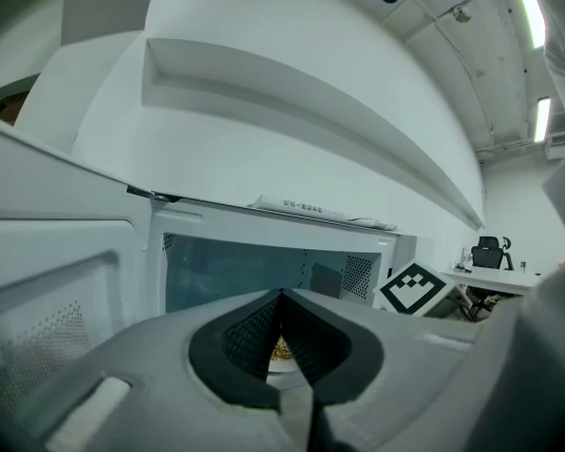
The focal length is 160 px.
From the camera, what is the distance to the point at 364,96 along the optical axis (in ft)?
1.486

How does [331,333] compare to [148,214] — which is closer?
[331,333]

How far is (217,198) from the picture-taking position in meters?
0.462

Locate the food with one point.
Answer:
(280,347)

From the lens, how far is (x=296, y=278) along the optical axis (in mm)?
446

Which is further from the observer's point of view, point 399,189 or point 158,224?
point 399,189

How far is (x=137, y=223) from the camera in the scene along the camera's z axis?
0.088m

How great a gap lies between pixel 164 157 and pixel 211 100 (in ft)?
0.846

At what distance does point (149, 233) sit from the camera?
0.113m

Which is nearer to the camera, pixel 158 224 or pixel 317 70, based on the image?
pixel 158 224

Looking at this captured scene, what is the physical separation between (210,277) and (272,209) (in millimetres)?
303

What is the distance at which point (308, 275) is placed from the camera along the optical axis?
1.348 ft

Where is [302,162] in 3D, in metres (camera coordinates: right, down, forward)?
(0.075, -0.238, 0.559)

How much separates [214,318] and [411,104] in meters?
1.168

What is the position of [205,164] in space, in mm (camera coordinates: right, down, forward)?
(-241, -189, 443)

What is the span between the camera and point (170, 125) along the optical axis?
39.2 centimetres

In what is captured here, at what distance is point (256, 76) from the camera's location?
1.321ft

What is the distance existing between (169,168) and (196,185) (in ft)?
0.339
